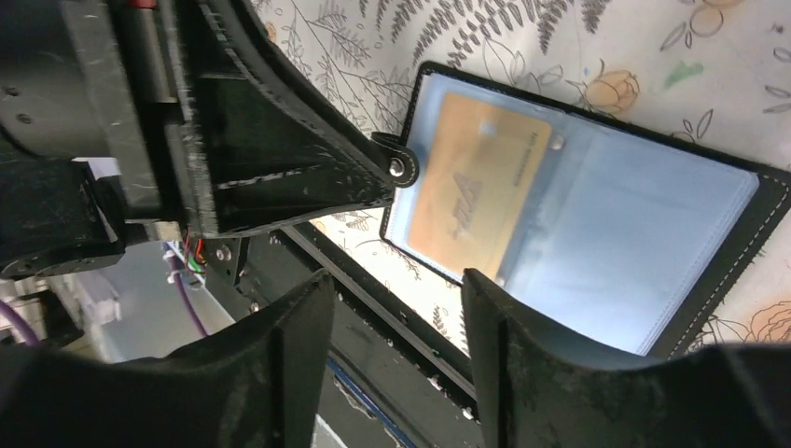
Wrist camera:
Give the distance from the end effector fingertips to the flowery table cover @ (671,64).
Approx. 127 millimetres.
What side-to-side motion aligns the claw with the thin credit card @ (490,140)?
Right: 42 millimetres.
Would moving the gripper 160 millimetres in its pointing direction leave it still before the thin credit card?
No.
